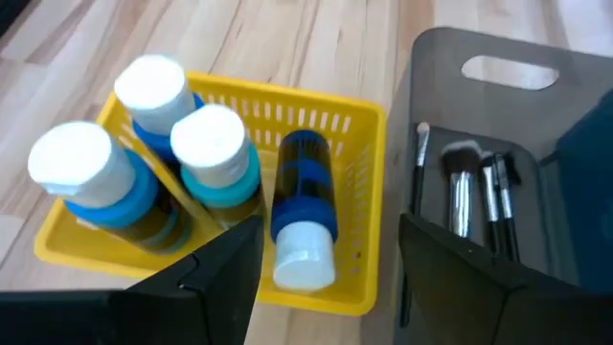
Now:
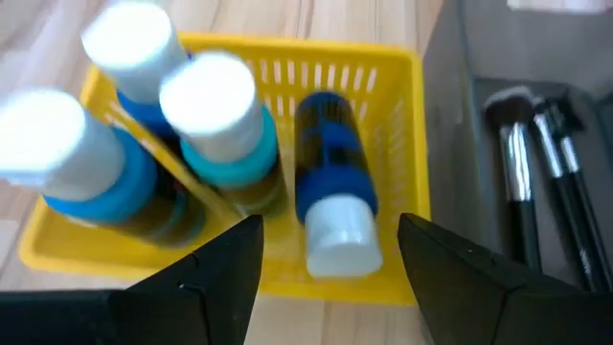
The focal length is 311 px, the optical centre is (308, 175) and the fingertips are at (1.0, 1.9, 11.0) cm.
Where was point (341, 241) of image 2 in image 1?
[303, 258]
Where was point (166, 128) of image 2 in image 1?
[170, 155]
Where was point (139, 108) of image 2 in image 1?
[149, 136]
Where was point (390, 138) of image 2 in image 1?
[357, 175]
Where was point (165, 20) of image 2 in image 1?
[180, 75]
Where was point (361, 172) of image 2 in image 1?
[327, 203]
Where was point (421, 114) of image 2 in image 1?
[382, 158]
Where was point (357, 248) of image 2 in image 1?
[316, 266]
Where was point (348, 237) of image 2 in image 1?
[309, 256]
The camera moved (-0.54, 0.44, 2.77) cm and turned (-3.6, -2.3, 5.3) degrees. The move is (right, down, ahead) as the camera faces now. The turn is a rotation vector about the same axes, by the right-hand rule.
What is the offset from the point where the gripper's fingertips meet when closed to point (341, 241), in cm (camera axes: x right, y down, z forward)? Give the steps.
In image 1: (303, 258)
Lens distortion: small
Corrected for the turn = (303, 258) rotated by (3.6, 2.3, -5.3) degrees = (322, 237)
Disparity in x = 322 - 341 = -19 px
Pixels from centre = 322 - 308 = 14 px
Depth = (focal length * move right - pixels from centre * move ahead) / disparity = (311 * (-0.54) - 14 * 2.77) / (-19) = (-167.94 - 38.78) / (-19) = -206.72 / (-19) = 10.9 cm
Right of the camera = (x - centre x) * depth / focal length = (341 - 308) * 10.9 / 311 = 1.2 cm
Down from the camera = (y - centre y) * depth / focal length = (241 - 175) * 10.9 / 311 = 2.3 cm
From the fingertips = (right, down, depth) - fingertips = (1.2, 2.3, 10.9) - (1.0, 1.9, 11.0) = (0.2, 0.4, -0.1) cm
Between the fingers? yes
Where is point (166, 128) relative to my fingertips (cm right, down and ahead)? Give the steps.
In image 1: (170, 155)
Lens distortion: small
Corrected for the turn = (170, 155) rotated by (3.6, 2.3, -5.3) degrees = (182, 148)
Disparity in y = 148 - 128 = 20 px
Pixels from centre = 148 - 175 = -27 px
Depth = (focal length * move down - pixels from centre * move ahead) / disparity = (311 * 0.44 - (-27) * 2.77) / 20 = (136.84 - (-74.79)) / 20 = 211.63 / 20 = 10.6 cm
Right of the camera = (x - centre x) * depth / focal length = (166 - 308) * 10.6 / 311 = -4.8 cm
Down from the camera = (y - centre y) * depth / focal length = (128 - 175) * 10.6 / 311 = -1.6 cm
From the fingertips = (right, down, depth) - fingertips = (-4.8, -1.6, 10.6) - (1.0, 1.9, 11.0) = (-5.8, -3.5, -0.4) cm
Between the fingers? no
